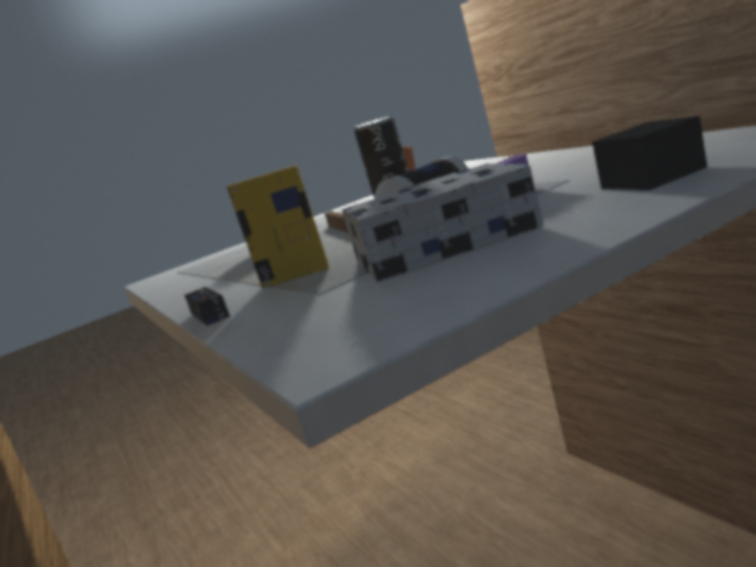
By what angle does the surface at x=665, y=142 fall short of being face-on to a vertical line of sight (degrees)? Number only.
90
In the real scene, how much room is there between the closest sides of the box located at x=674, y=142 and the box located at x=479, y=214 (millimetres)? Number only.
105
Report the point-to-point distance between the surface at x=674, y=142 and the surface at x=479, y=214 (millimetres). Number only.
215
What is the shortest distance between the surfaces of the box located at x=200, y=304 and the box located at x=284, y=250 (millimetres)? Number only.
53
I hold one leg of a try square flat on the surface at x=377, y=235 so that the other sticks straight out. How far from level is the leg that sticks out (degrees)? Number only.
0
